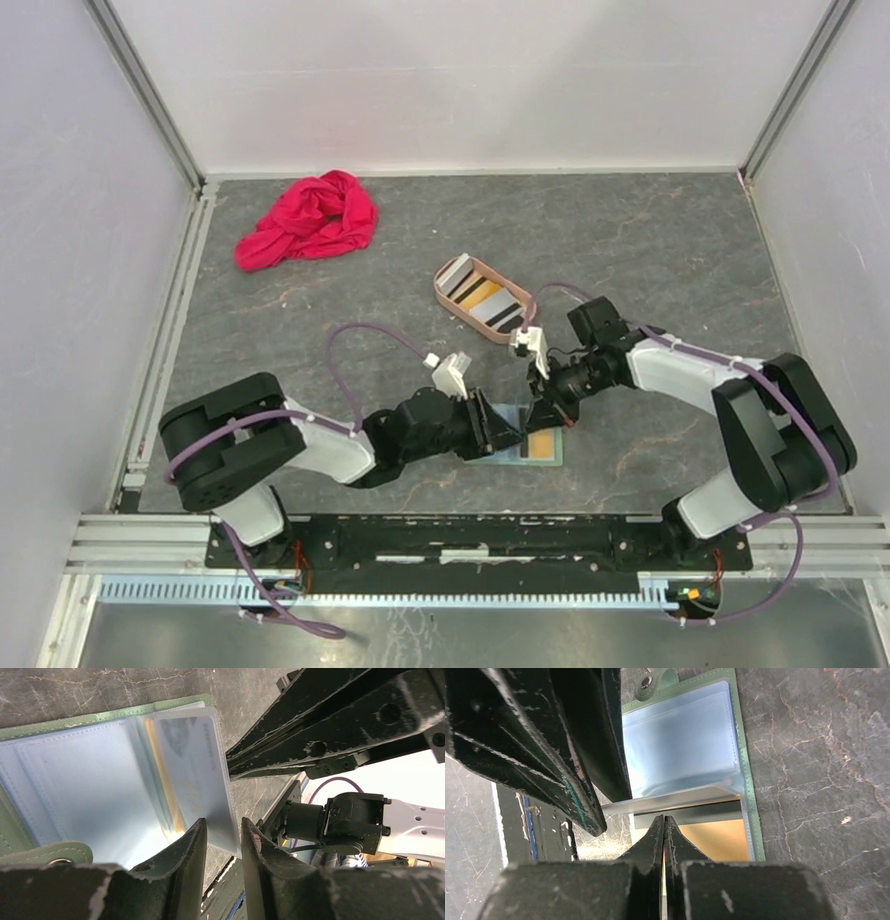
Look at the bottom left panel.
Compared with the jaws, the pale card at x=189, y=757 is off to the left.
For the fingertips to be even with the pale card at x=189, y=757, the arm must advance 1.8 centimetres.
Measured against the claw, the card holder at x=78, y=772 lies left.
